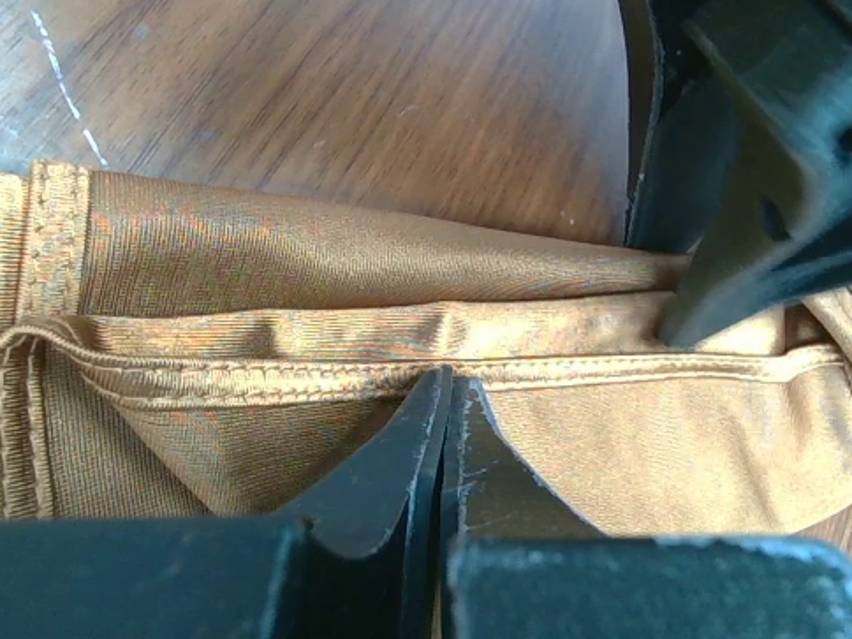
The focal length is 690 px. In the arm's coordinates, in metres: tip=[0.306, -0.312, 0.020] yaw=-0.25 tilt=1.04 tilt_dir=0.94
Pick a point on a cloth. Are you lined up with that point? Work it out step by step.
Cloth: at (152, 349)
Where the gripper would land, going straight down: (431, 387)
Gap right in the image ~ -0.059 m
Gap up in the image ~ 0.009 m
Image right, in the arm's axes = (cos(yaw), sin(yaw)) = (cos(-0.25), sin(-0.25)) = (0.969, -0.247)
Image up, in the arm's axes = (-sin(yaw), cos(yaw)) = (0.247, 0.969)
Move = gap right * image right + gap up * image up = -0.059 * (0.969, -0.247) + 0.009 * (0.247, 0.969) = (-0.055, 0.023) m
Goal = tip + move = (0.306, -0.312) + (-0.055, 0.023) = (0.251, -0.289) m
Distance to move = sqrt((-0.055)**2 + 0.023**2) = 0.060 m
Lined up (within 0.02 m)? 0.060 >= 0.02, so no
